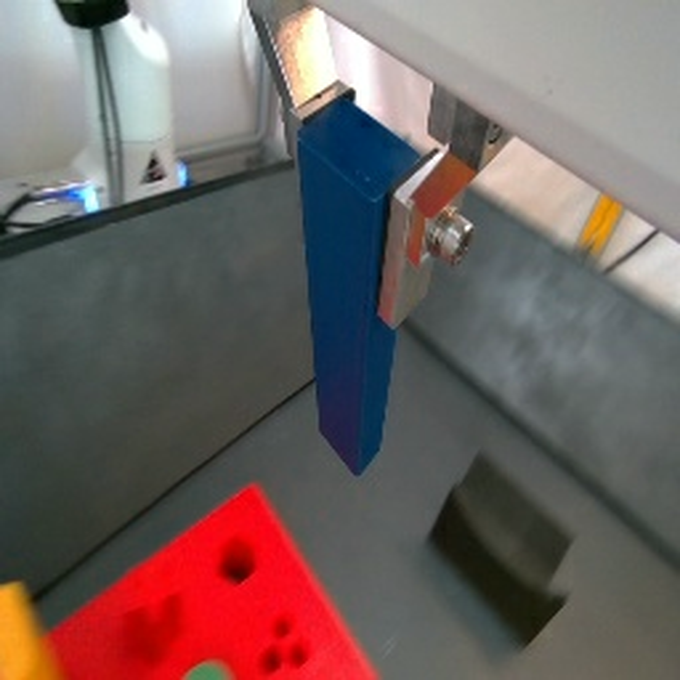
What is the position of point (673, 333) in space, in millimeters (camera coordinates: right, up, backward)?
(457, 10, -551)

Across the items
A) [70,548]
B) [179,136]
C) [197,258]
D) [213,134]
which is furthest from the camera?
[213,134]

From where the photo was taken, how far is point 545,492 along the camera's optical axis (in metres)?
0.53

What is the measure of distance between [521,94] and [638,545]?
0.60 meters

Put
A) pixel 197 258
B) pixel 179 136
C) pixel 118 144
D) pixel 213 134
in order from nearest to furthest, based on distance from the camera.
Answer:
pixel 197 258
pixel 118 144
pixel 179 136
pixel 213 134

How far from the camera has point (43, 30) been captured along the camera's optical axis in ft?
2.37

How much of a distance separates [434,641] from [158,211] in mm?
427

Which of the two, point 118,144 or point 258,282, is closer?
point 258,282

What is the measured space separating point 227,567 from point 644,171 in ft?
1.23

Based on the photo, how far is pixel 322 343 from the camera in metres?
0.18

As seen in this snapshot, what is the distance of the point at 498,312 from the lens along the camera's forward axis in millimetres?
630

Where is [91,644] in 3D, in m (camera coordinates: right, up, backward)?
(-0.172, -0.162, -0.295)

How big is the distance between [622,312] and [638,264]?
0.373ft

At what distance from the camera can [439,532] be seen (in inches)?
17.40

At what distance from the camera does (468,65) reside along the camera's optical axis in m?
0.07

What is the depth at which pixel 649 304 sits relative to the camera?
57.0 centimetres

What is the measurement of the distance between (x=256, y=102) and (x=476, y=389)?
783mm

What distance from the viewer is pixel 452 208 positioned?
0.11 meters

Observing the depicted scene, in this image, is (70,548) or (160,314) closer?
(70,548)

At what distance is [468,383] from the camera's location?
63.0 cm

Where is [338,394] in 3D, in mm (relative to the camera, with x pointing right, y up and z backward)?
(3, -18, -193)

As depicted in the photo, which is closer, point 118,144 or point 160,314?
point 160,314

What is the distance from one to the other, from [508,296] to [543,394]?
121 mm
